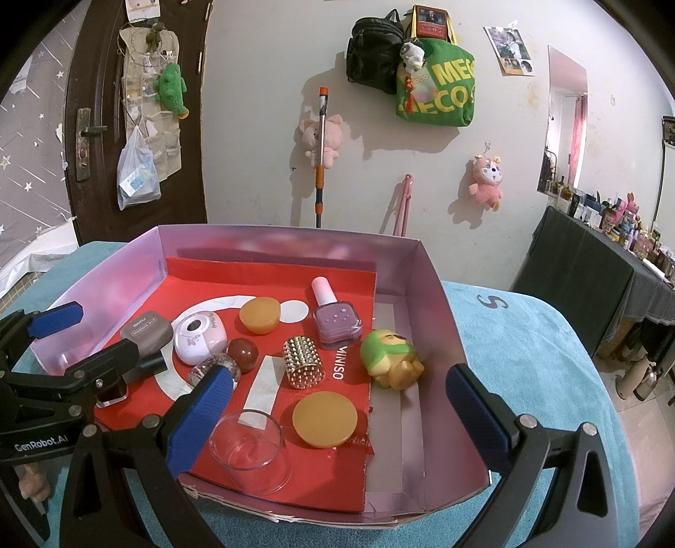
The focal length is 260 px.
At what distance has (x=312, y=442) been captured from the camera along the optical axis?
124 mm

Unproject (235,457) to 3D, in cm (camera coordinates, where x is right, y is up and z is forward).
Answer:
(-6.1, -9.9, 12.3)

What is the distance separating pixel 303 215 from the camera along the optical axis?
4.070ft

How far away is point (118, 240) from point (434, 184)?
1.356 meters

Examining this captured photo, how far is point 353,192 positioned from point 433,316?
1078mm

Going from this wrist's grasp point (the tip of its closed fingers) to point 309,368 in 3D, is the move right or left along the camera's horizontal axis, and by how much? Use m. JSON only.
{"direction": "left", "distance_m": 0.020}

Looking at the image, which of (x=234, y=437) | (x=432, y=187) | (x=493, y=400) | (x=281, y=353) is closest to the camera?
(x=493, y=400)

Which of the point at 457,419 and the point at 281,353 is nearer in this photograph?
the point at 457,419

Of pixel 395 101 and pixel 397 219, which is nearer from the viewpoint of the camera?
pixel 395 101

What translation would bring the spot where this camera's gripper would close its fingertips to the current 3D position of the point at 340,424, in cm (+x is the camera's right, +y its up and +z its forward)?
(0.0, -3.8, 0.4)

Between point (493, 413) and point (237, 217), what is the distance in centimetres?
143.7

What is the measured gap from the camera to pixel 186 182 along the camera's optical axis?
3.450 feet

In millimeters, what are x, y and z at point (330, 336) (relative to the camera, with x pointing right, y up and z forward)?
(-6, -34, 200)

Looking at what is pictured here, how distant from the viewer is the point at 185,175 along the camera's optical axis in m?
1.030

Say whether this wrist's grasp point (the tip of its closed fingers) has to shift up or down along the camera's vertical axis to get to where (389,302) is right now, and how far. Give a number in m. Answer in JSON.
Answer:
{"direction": "up", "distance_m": 0.027}

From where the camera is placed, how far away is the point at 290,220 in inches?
49.86

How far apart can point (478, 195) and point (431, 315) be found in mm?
1039

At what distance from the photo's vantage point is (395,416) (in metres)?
0.159

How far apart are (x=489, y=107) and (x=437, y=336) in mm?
1227

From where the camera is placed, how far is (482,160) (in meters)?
0.890

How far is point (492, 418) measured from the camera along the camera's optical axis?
6.6 cm

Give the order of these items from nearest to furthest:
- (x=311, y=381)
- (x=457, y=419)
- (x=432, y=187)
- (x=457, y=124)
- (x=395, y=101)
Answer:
(x=457, y=419)
(x=311, y=381)
(x=457, y=124)
(x=395, y=101)
(x=432, y=187)

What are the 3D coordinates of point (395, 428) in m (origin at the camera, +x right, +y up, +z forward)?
(0.037, -0.089, 0.151)

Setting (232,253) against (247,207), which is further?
(247,207)

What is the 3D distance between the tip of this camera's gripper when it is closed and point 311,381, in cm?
5.2

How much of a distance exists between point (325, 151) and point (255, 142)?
38.8cm

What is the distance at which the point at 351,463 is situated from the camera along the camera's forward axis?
0.127 metres
